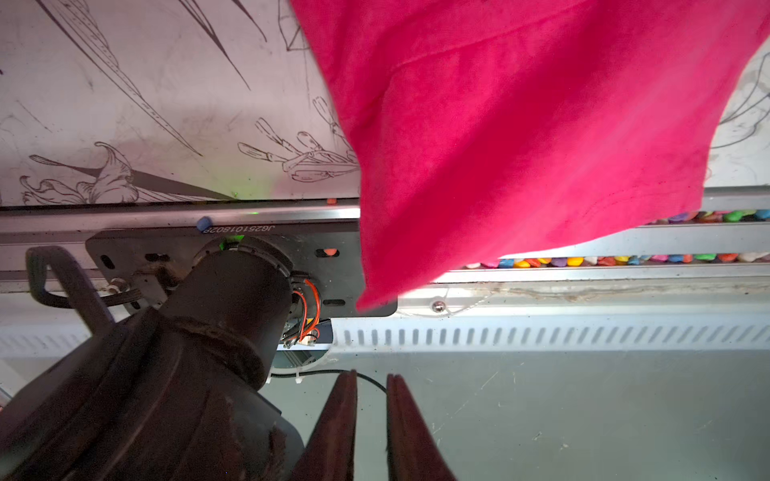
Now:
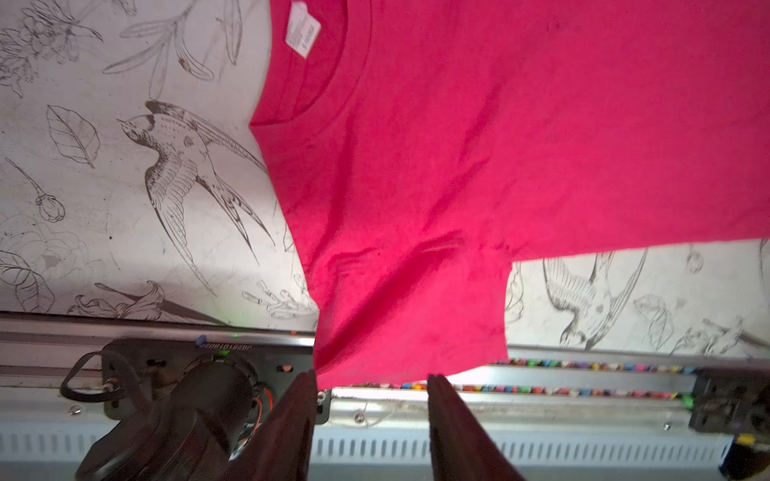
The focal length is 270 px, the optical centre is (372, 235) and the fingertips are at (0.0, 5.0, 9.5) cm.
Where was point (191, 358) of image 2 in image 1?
[197, 248]
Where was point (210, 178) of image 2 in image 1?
out of view
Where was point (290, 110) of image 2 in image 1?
out of view
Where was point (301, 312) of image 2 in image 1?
[338, 168]
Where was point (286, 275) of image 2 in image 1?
[300, 102]
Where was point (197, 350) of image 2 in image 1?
[203, 236]
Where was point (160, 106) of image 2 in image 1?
out of view
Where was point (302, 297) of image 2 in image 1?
[335, 141]
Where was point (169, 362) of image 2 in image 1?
[172, 255]
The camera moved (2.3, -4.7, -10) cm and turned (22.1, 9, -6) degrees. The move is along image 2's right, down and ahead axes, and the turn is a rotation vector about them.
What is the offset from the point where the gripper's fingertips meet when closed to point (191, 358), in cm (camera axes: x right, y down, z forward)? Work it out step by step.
Same point in image 1: (197, 248)
Lens distortion: small
With the camera's turn undone = (197, 248) rotated by (-22.1, -9, 6) degrees = (101, 343)
Parallax in x = 101 - 191 = -90 px
Pixels from centre = 101 - 372 = -271 px
Depth = (focal length * move right - pixels from centre * move ahead) / parallax = (270 * 2.3 - (-271) * (-10)) / (-90) = (621 - 2710) / (-90) = -2089 / (-90) = 23.2 cm
Right of the camera ~ -15.5 cm
Down from the camera ~ 9.9 cm
Offset = (right, down, depth) - fingertips = (-15.5, 9.9, 23.2) - (0.0, 5.0, 9.5) = (-15.5, 4.9, 13.7) cm
If I closed now, would that point be between the fingertips? no
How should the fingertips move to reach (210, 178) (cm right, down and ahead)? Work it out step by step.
Same point in image 1: out of view, so can't triangulate
Depth by eye ~ 22.5 cm
Right of the camera ~ -13.5 cm
Down from the camera ~ -4.5 cm
Offset = (right, down, depth) - fingertips = (-13.5, -4.5, 22.5) - (0.0, 5.0, 9.5) = (-13.5, -9.5, 13.0) cm
If I closed now, would that point be between the fingertips? no
